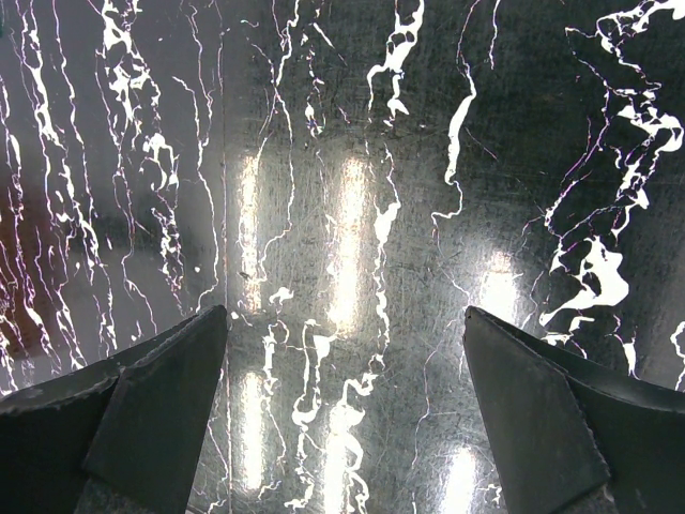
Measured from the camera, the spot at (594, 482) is 0.071 metres away.
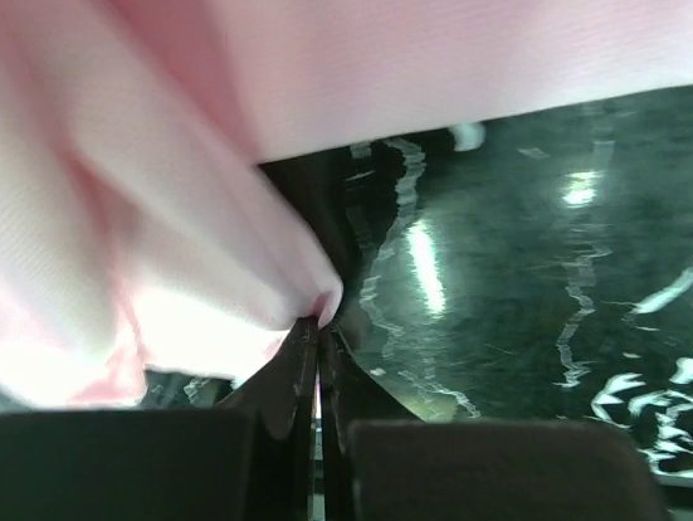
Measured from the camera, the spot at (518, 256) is 0.118 metres away.
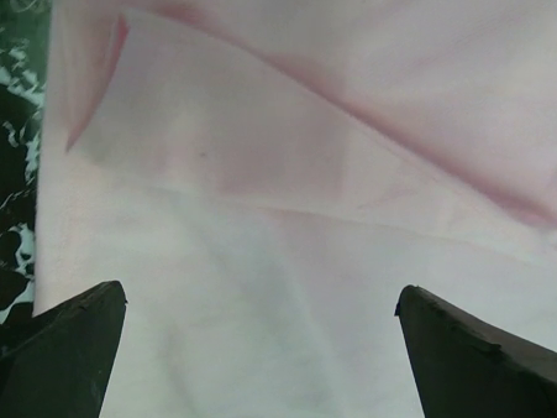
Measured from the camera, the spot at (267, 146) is 0.197 metres away.
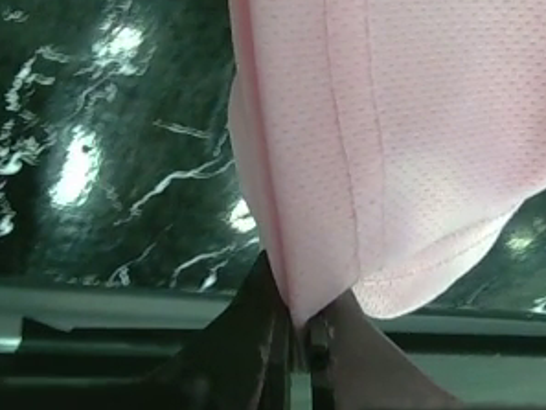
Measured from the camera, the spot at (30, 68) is 0.161 metres away.
